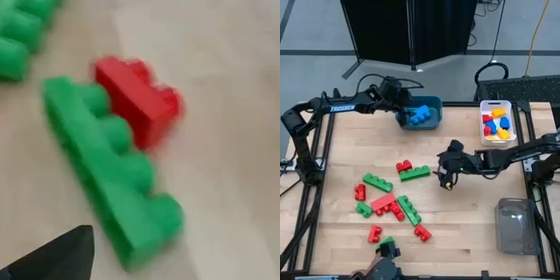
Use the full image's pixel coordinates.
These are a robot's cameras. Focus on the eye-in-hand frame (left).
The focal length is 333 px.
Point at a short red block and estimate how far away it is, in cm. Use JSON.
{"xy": [136, 93], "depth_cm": 21.4}
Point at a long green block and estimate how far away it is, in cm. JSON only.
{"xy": [111, 169], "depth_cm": 18.6}
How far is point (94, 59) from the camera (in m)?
0.27
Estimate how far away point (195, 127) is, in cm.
24.7
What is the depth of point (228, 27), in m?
0.31
